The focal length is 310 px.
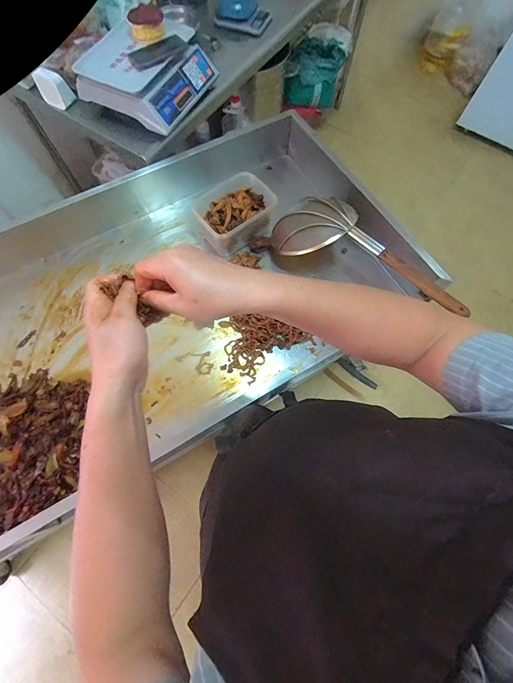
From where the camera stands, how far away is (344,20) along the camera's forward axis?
1780mm

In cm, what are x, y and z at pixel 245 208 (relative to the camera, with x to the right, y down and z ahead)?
(-3.1, -37.7, 87.6)

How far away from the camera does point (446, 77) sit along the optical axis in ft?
5.97

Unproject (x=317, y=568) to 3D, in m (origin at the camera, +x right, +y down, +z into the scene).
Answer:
(0.040, 0.149, 0.202)

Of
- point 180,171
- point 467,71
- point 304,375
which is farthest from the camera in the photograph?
point 467,71

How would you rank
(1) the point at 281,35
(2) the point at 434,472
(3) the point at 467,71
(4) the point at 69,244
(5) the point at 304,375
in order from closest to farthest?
(2) the point at 434,472
(5) the point at 304,375
(4) the point at 69,244
(1) the point at 281,35
(3) the point at 467,71

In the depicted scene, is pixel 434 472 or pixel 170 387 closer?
pixel 434 472

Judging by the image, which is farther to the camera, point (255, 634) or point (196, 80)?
point (196, 80)

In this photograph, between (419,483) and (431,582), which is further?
(419,483)

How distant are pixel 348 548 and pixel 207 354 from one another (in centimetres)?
68.4

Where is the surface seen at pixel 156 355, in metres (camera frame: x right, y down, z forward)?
(-0.276, 0.037, 0.855)

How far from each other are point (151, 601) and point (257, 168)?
1.16m

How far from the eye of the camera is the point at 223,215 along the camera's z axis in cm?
88.0

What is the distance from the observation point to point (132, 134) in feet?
2.97

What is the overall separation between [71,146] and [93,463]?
1.38 metres

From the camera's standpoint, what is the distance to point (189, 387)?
82.8cm

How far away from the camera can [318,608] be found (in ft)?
0.60

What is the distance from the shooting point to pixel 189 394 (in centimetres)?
82.3

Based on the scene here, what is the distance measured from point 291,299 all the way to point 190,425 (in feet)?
1.93

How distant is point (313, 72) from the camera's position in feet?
4.80

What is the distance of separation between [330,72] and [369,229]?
116.7cm

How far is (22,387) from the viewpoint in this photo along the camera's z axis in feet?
2.51

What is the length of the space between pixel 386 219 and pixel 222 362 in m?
0.58
